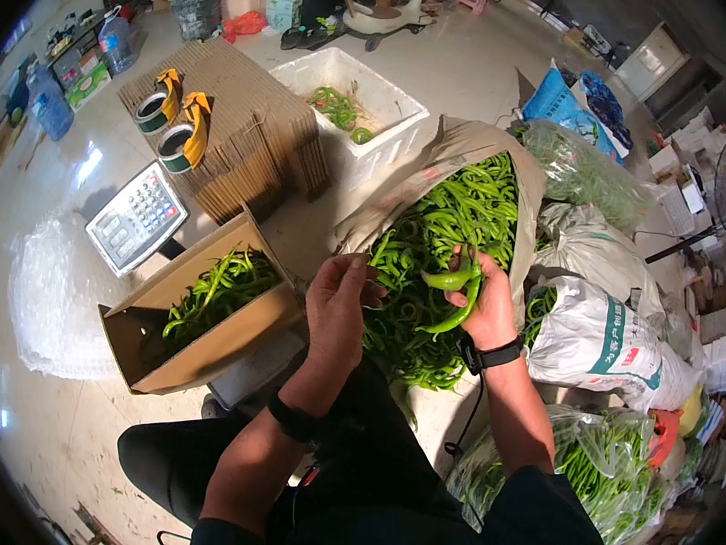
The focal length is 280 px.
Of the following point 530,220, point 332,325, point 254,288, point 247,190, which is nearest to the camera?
point 332,325

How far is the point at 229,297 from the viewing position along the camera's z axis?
20.66 inches

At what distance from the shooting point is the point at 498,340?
0.338 meters

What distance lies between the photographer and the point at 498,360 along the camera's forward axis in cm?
33.8

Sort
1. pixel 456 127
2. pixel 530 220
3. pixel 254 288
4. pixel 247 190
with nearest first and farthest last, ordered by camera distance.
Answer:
pixel 254 288, pixel 247 190, pixel 530 220, pixel 456 127

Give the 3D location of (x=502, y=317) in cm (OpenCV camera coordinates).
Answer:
(18.4, 6.2, 33.4)

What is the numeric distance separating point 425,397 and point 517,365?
535 millimetres

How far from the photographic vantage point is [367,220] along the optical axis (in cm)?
81.7

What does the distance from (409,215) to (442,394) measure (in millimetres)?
562

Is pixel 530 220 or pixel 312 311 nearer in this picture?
pixel 312 311

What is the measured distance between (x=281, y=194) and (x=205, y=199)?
30.9cm

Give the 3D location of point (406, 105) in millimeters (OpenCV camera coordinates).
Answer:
(148, -581, 844)

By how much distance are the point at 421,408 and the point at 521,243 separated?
587mm

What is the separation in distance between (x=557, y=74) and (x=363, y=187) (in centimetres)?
136.8

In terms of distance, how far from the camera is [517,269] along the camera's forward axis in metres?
0.728

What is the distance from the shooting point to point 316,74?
0.916 m

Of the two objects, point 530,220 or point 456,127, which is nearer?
point 530,220

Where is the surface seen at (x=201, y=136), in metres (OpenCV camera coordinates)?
(-0.306, -0.247, 0.412)

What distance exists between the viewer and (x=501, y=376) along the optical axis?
33.7 cm

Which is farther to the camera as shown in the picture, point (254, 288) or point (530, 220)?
point (530, 220)

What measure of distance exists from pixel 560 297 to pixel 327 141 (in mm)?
866

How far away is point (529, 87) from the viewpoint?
1352mm

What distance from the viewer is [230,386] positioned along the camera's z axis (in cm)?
61.6
